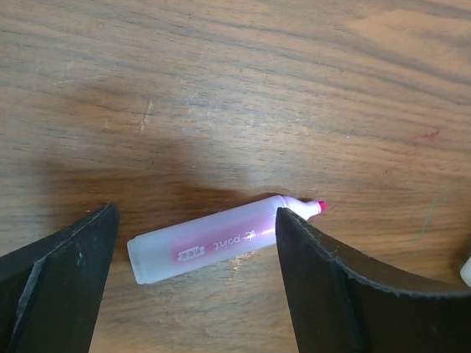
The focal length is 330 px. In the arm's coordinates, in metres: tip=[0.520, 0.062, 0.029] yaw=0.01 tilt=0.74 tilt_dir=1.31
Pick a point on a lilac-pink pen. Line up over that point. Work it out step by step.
Lilac-pink pen: at (162, 254)
Where the gripper would land: (190, 206)
Gap right in the image ≈ -0.015 m
Gap up in the image ≈ -0.018 m
Image right, in the arm's axes = (cos(yaw), sin(yaw)) = (cos(0.01), sin(0.01)) = (1.000, 0.010)
Image up, in the arm's axes = (-sin(yaw), cos(yaw)) = (-0.010, 1.000)
Move = gap right × image right + gap up × image up = -0.015 × (1.000, 0.010) + (-0.018) × (-0.010, 1.000) = (-0.015, -0.018) m
Target = tip + move = (0.520, 0.062) + (-0.015, -0.018) = (0.505, 0.044) m
Length of the move = √((-0.015)² + (-0.018)²) = 0.023 m
Already lined up (within 0.02 m)? 0.023 ≥ 0.02, so no
